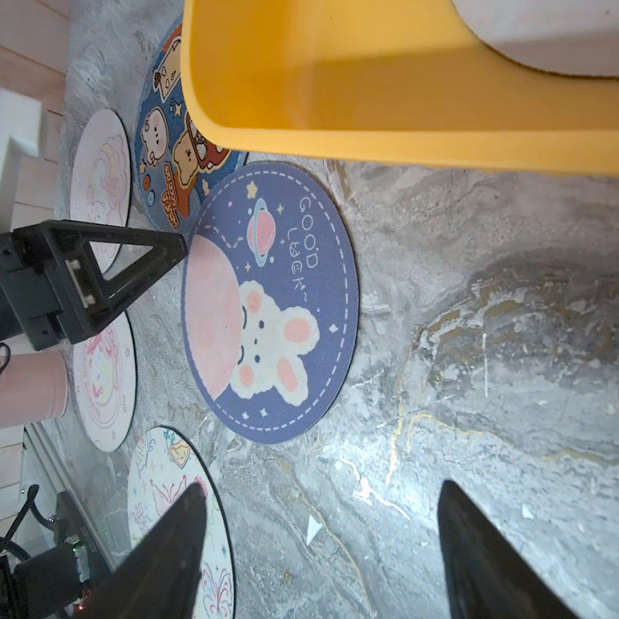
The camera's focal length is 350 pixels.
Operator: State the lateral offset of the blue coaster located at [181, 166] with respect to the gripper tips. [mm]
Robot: left 133 mm
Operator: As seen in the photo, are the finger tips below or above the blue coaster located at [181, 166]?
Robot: below
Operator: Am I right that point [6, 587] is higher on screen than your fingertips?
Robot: no
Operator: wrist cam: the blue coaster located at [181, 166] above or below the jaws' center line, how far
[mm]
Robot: up 54 mm
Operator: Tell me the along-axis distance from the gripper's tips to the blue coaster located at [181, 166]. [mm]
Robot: 264 mm
